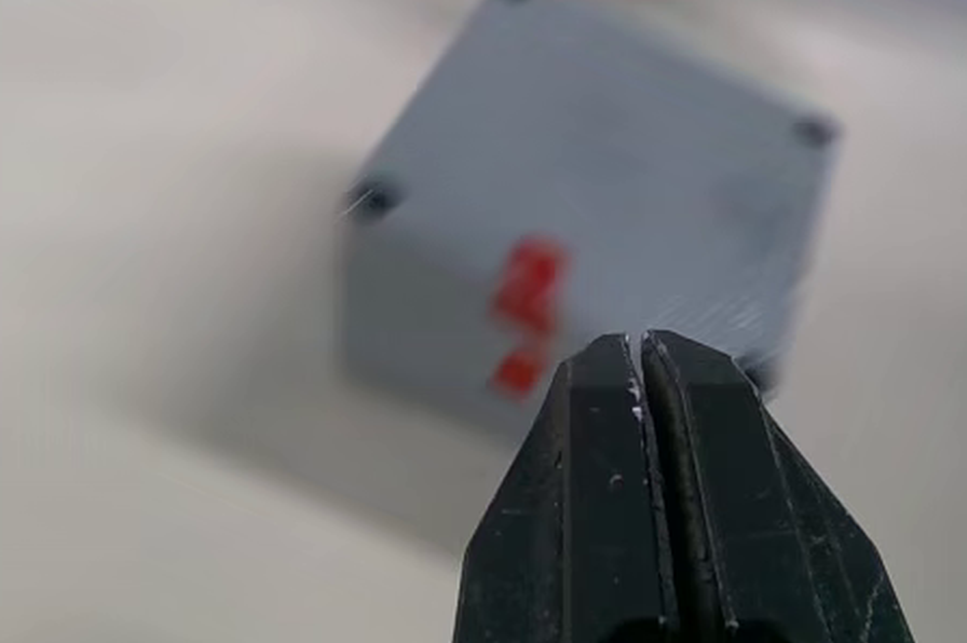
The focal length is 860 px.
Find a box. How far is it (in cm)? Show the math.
Pixel: (590, 221)
Edges: (380, 145), (793, 310)
Span in the image = sqrt((793 - 380)^2 + (310 - 145)^2) = 445 px
Physical span: about 7.2 cm
Distance = focal length * physical span / span in the image = 860 * 7.2 / 445 = 13.9 cm
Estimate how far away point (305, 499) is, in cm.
15.0
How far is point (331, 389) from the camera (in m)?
0.16
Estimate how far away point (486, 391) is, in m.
0.16
